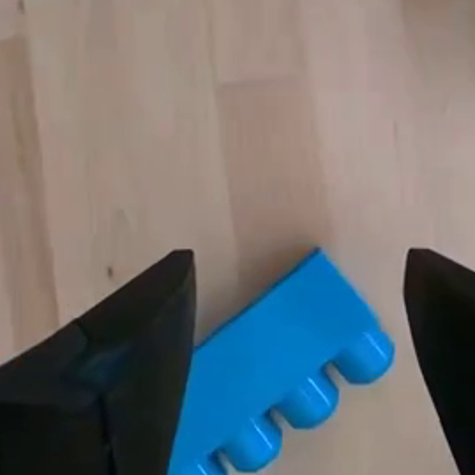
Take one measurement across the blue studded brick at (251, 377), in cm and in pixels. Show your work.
Physical span ≈ 5.3 cm
Edges: (215, 332), (290, 426)
Span in pixels = √((290 − 215)² + (426 − 332)²) = 120 px
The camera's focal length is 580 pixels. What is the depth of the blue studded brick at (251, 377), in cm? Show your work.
Distance = focal length × physical span ÷ span in pixels = 580 × 5.3 ÷ 120 = 25.6 cm
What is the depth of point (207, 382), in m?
0.250
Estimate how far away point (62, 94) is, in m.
0.298
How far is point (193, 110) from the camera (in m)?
0.289
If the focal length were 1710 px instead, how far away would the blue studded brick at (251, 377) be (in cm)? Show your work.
Distance = focal length × physical span ÷ span in pixels = 1710 × 5.3 ÷ 120 = 75.5 cm
